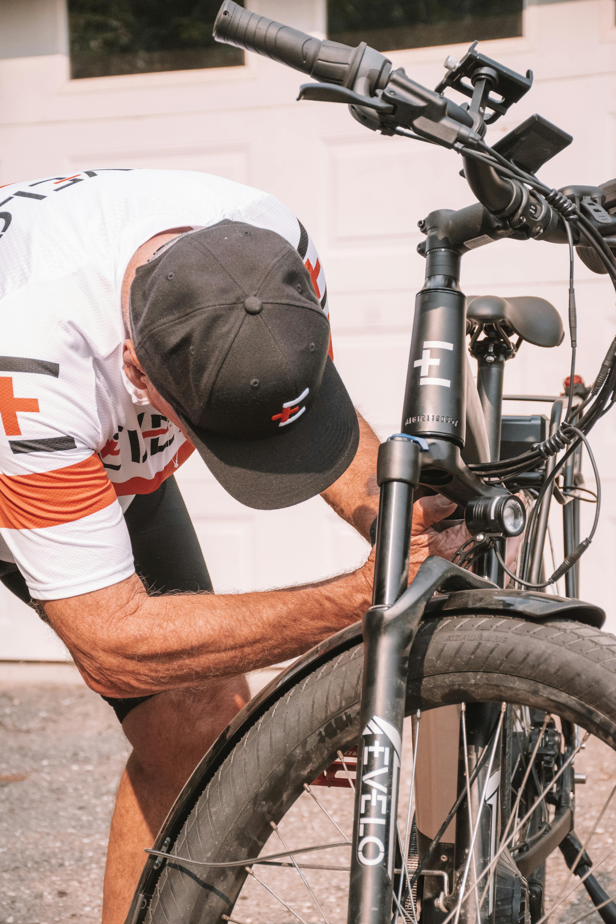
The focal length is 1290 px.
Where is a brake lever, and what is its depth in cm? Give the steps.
Location: (342, 97)
Edge pixels: (299, 88), (392, 107)
Size in pixels = sqrt((392 - 299)^2 + (107 - 88)^2) = 95 px
Actual size: about 7.2 cm
Depth = focal length * actual size / size in pixels = 1290 * 7.2 / 95 = 97.8 cm
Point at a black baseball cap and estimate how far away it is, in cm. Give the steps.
Location: (246, 361)
Edge pixels: (185, 234), (307, 497)
Size in pixels = sqrt((307 - 185)^2 + (497 - 234)^2) = 290 px
Actual size: about 27.0 cm
Depth = focal length * actual size / size in pixels = 1290 * 27.0 / 290 = 120.1 cm
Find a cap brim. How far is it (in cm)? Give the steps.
Location: (287, 453)
Edge pixels: (217, 480), (357, 423)
Size in pixels = sqrt((357 - 217)^2 + (480 - 423)^2) = 151 px
Actual size: about 14.7 cm
Depth = focal length * actual size / size in pixels = 1290 * 14.7 / 151 = 125.6 cm
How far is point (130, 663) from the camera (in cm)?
122.3
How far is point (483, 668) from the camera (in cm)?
105.1
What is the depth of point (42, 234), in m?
1.315
